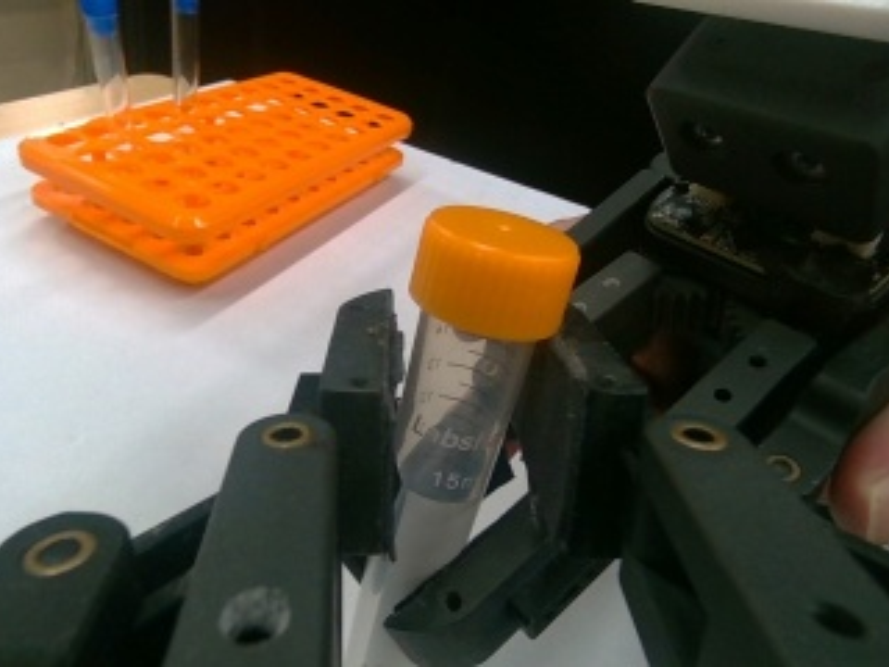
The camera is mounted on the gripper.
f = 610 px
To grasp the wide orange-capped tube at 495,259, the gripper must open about 2.0 centimeters.
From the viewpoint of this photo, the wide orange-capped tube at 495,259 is 7.4 centimeters away.
